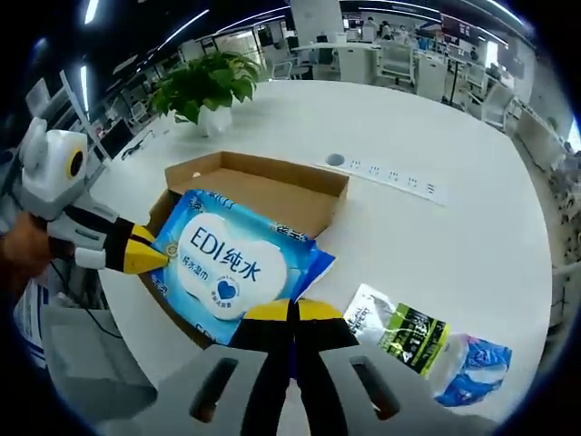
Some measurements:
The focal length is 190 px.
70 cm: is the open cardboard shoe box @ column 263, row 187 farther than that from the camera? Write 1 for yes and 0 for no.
0
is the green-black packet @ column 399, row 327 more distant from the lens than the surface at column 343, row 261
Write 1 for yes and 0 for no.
0
